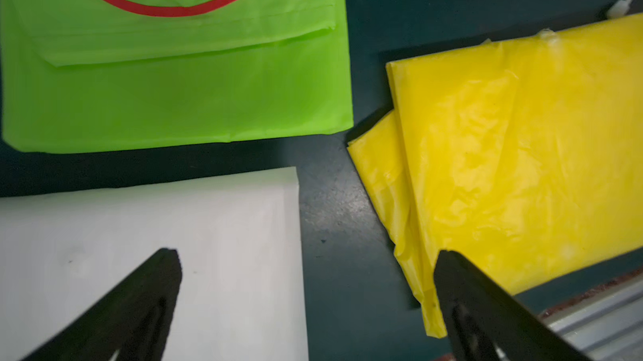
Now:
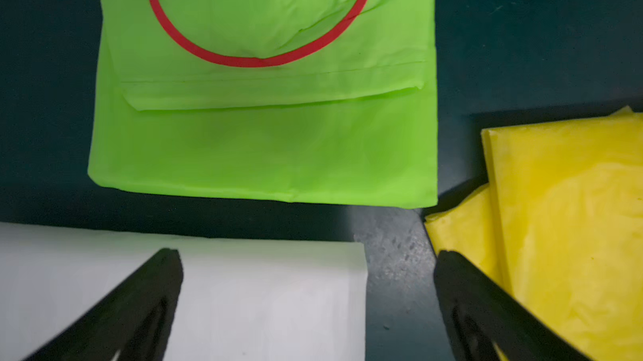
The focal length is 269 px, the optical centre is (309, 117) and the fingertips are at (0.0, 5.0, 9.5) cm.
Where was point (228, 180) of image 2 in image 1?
[163, 128]
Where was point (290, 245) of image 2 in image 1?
[229, 176]
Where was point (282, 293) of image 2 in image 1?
[225, 217]
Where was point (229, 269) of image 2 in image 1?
[172, 206]
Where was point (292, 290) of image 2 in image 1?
[234, 212]
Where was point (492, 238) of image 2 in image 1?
[398, 150]
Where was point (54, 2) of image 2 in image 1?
out of view
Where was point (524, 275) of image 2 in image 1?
[421, 174]
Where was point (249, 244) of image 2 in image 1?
[190, 182]
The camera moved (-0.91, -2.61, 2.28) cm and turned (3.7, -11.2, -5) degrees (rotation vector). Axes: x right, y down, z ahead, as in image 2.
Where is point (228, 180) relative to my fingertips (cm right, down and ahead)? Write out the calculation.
Match in image 1: (163, 128)
Lens distortion: small, but non-square pixels can throw off triangulation
Depth by eye ≈ 17.1 cm
Right of the camera ≈ -5.2 cm
Down from the camera ≈ 3.8 cm
From the fingertips = (right, down, depth) - fingertips = (-5.2, 3.8, 17.1) - (0.0, 5.0, 9.5) = (-5.2, -1.2, 7.6) cm
Between the fingers? no
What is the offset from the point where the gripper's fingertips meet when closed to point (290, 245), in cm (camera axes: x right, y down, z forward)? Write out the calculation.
Match in image 1: (229, 176)
Lens distortion: small
Corrected for the turn = (229, 176) rotated by (-3.7, 11.2, 5) degrees = (278, 187)
Parallax in y = 187 - 245 = -58 px
Pixels from centre = 187 - 117 = 70 px
Depth = (focal length * move down - pixels from centre * move ahead) / parallax = (269 * (-2.61) - 70 * 2.28) / (-58) = (-702.09 - 159.6) / (-58) = -861.69 / (-58) = 14.9 cm
Right of the camera ≈ -1.1 cm
Down from the camera ≈ 6.7 cm
From the fingertips = (right, down, depth) - fingertips = (-1.1, 6.7, 14.9) - (0.0, 5.0, 9.5) = (-1.1, 1.7, 5.4) cm
Between the fingers? no
